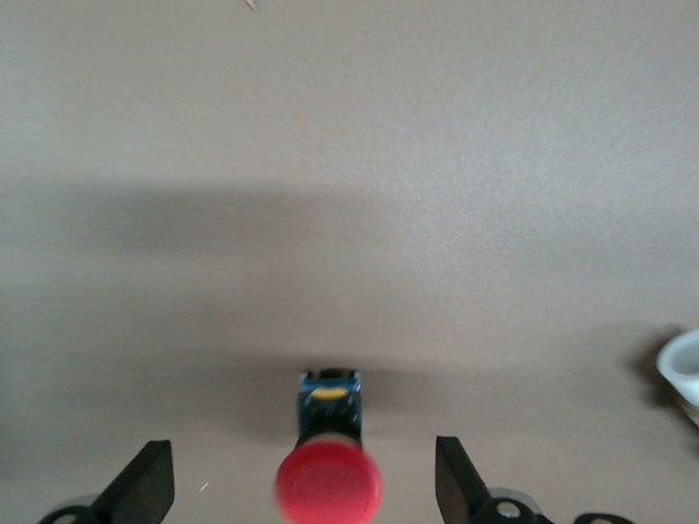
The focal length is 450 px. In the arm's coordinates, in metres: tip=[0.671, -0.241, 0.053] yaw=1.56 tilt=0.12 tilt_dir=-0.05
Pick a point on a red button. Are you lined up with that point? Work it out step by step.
Red button: at (329, 482)
Going straight down, the gripper lands at: (306, 449)
Offset right in the picture ≈ 0.009 m
Offset up in the picture ≈ -0.009 m
Picture right, in the arm's axes = (cos(yaw), sin(yaw)) = (cos(1.56), sin(1.56)) = (0.011, 1.000)
Picture up, in the arm's axes = (-sin(yaw), cos(yaw)) = (-1.000, 0.011)
Move = offset right · picture right + offset up · picture up = 0.009 · (0.011, 1.000) + (-0.009) · (-1.000, 0.011) = (0.009, 0.009) m
New position = tip + move = (0.671, -0.241) + (0.009, 0.009) = (0.680, -0.232) m
Length of the move = √(0.009² + 0.009²) = 0.013 m
Lined up (within 0.02 m)? 0.013 < 0.02, so yes
